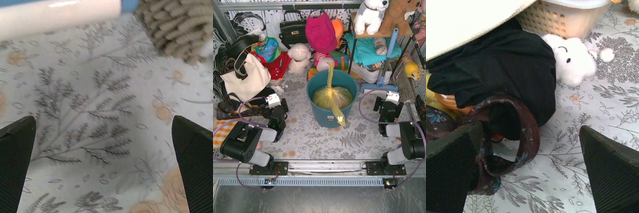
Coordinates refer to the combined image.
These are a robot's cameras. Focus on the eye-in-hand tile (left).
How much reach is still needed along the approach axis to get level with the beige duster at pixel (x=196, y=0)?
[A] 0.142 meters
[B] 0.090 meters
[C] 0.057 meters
[B]
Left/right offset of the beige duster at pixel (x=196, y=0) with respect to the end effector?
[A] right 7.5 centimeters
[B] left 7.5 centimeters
[A]
